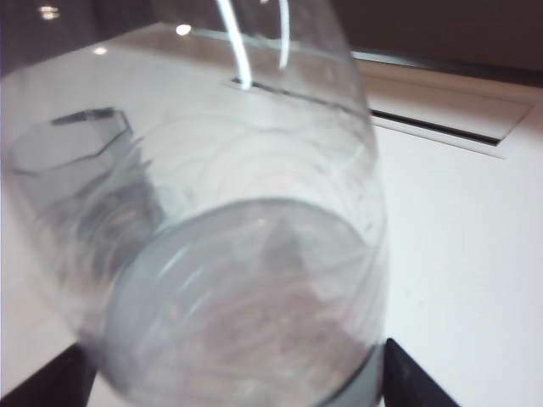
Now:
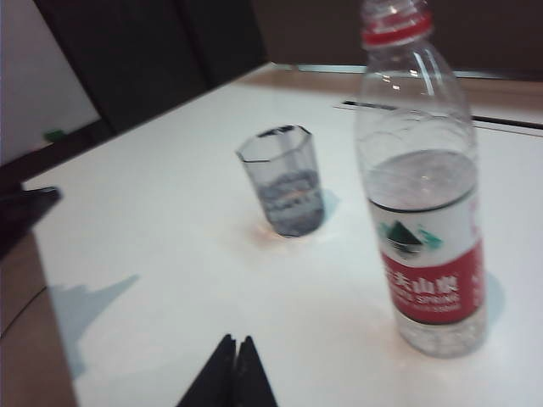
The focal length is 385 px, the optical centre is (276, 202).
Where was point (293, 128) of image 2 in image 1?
[112, 113]
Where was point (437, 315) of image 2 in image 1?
out of view
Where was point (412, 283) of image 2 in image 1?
out of view
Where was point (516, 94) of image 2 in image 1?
[436, 88]
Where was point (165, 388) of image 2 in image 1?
out of view
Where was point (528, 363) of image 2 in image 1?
out of view
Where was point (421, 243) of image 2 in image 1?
out of view
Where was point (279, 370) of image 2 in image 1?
out of view
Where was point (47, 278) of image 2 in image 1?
out of view
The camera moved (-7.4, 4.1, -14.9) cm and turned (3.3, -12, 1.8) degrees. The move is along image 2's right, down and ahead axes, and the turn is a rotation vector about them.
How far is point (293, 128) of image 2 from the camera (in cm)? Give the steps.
Match in image 1: (112, 113)
Lens distortion: small
Corrected for the turn = (112, 113) rotated by (-3.3, 12, -1.8) degrees = (200, 145)
Shift in x = 200 - 293 = -93 px
Pixels from centre = 200 - 276 = -76 px
Depth = (focal length * move right - pixels from centre * move ahead) / shift = (385 * (-7.4) - (-76) * (-14.9)) / (-93) = (-2849 - 1132.4) / (-93) = -3981.4 / (-93) = 42.8 cm
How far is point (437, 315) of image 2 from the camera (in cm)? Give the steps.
Match in image 1: out of view, so can't triangulate
Depth: about 24.4 cm
